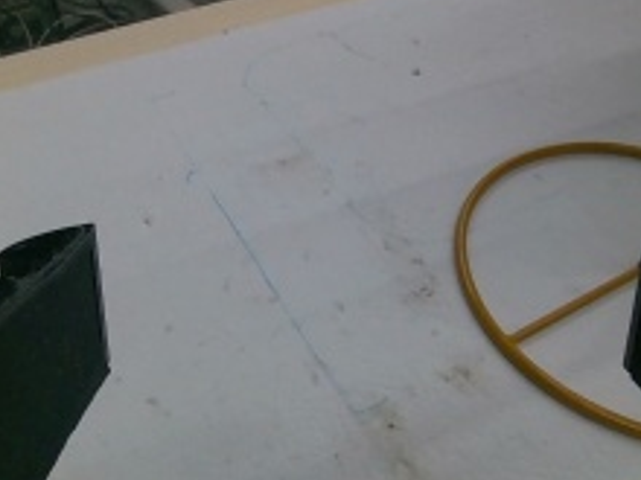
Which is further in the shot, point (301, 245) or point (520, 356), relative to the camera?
point (301, 245)

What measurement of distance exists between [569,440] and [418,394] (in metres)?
0.054

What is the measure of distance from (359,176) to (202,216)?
0.259ft

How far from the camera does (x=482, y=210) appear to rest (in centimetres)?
29.5

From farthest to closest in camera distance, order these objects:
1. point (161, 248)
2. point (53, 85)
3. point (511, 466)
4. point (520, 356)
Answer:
1. point (53, 85)
2. point (161, 248)
3. point (520, 356)
4. point (511, 466)

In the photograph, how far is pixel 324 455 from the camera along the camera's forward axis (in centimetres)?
21.7

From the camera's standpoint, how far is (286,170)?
312 millimetres

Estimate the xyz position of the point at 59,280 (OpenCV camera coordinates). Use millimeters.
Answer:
(-34, 5, 82)

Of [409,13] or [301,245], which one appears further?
[409,13]

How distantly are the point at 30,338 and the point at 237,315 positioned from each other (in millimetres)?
181

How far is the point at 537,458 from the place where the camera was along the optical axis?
0.715 ft

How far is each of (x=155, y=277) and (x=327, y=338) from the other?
78 mm

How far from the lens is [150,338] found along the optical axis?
0.247 m

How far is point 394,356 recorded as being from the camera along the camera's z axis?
243 millimetres

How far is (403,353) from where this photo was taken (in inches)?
9.64

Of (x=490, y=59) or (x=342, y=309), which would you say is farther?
(x=490, y=59)

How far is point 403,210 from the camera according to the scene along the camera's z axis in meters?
0.295

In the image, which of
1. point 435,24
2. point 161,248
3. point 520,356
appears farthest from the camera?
point 435,24

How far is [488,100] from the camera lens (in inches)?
13.87

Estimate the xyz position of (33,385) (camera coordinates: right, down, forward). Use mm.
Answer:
(-35, 18, 75)

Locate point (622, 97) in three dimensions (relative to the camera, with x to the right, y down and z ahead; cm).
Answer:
(16.8, -8.0, 35.5)

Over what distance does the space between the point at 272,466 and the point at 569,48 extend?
1.023 ft

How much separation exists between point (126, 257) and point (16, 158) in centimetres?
9.6
